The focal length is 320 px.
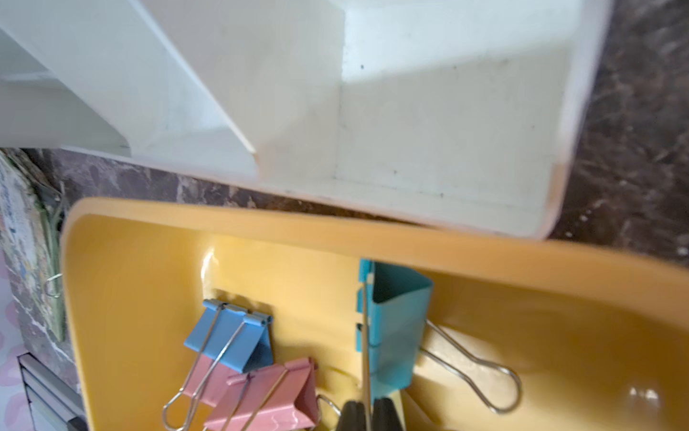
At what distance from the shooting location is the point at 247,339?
0.539ft

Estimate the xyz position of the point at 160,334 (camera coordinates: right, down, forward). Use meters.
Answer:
(-0.100, 0.061, 0.178)

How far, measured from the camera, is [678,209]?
80mm

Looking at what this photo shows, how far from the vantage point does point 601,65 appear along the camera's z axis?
0.282 ft

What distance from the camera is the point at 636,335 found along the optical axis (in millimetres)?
85

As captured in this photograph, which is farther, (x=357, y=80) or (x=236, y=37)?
(x=357, y=80)

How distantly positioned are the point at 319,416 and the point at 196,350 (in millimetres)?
76

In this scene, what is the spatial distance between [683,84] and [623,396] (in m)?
0.081

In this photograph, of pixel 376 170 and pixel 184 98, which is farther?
pixel 184 98

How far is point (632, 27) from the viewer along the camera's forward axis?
82 millimetres

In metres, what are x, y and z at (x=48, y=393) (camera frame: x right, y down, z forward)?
(-0.416, 0.235, 0.464)

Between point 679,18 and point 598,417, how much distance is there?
10.5cm

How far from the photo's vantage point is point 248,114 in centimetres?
9.8

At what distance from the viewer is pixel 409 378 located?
4.65 inches

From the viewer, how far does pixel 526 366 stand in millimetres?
102

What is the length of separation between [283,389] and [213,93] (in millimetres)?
119

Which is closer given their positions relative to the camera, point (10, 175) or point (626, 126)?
point (626, 126)

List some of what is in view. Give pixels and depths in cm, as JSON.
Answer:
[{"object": "teal binder clip", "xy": [396, 331], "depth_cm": 10.7}, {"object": "box", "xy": [255, 221], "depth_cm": 7.5}]
